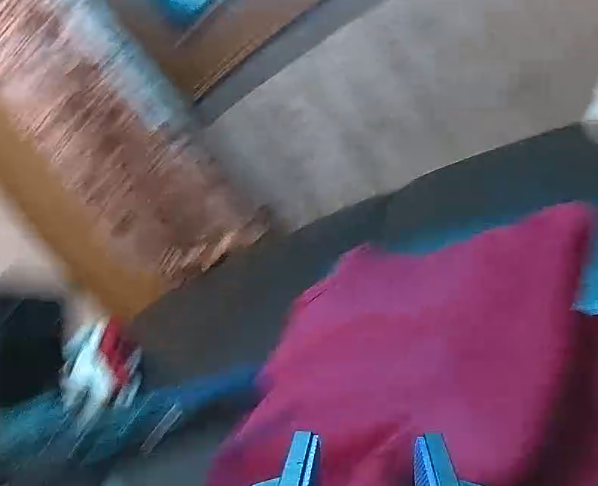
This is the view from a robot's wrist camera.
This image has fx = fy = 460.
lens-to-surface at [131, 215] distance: 103.0 cm.
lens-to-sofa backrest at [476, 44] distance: 63.7 cm.
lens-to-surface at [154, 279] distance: 112.9 cm.
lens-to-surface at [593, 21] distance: 51.6 cm.
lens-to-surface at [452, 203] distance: 52.2 cm.
